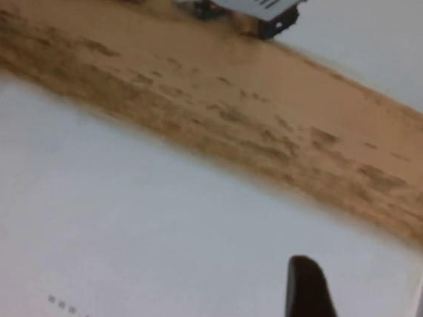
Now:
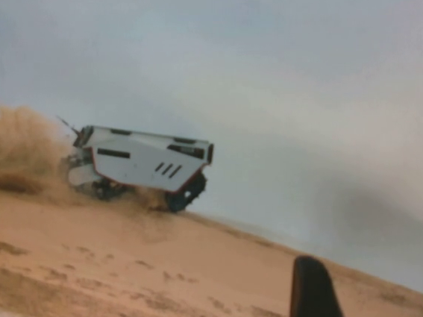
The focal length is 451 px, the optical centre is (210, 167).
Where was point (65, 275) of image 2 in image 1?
[151, 80]
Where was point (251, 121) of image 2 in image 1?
out of view
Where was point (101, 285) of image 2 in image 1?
[181, 93]
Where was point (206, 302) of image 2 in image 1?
[272, 119]
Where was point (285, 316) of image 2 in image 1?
[338, 138]
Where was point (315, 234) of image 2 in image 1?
[383, 74]
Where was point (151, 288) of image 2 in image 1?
[226, 101]
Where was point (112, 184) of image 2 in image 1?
[212, 6]
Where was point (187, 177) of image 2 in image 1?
[282, 10]
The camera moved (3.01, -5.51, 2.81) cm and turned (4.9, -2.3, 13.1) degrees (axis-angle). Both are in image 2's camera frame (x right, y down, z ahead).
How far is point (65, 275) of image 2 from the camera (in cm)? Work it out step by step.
In image 1: (151, 80)
Lens distortion: small
Corrected for the turn = (151, 80) rotated by (-4.9, 2.3, -13.1) degrees = (156, 133)
Shift in y = 133 − 275 = -142 px
Pixels from centre = 133 − 167 = -34 px
Depth = (focal length × move down − pixels from centre × move ahead) ÷ shift = (451 × (-5.51) − (-34) × 2.81) ÷ (-142) = (-2485.01 − (-95.54)) ÷ (-142) = -2389.47 ÷ (-142) = 16.8 cm
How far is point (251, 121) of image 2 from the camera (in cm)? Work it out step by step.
In image 1: out of view, so can't triangulate
Depth by eye ≈ 14.6 cm
